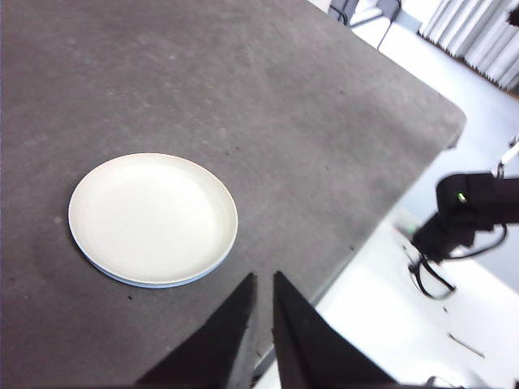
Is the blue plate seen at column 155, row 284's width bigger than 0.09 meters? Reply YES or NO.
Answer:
YES
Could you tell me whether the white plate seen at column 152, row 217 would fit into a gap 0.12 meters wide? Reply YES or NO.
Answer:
NO
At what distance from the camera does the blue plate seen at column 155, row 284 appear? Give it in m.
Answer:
Its depth is about 0.430 meters.
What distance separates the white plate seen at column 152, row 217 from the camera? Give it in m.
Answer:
It's about 0.494 meters away.
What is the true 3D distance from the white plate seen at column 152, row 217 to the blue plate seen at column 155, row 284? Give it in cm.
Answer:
About 10.0 centimeters, straight-line.
